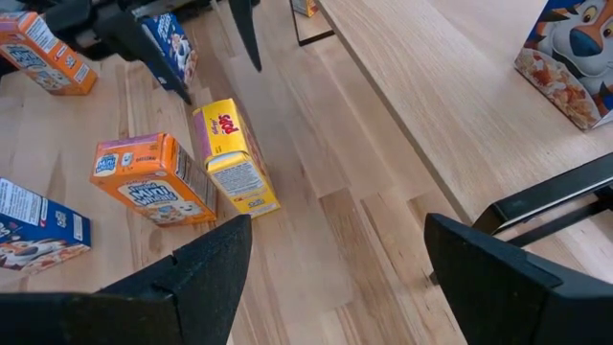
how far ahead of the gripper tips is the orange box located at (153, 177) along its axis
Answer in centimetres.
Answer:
16.7 centimetres in the pointing direction.
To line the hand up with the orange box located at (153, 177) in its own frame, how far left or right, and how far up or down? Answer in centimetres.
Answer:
Go 15.6 centimetres left and 4.8 centimetres down.
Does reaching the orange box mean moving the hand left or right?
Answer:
Should be left.
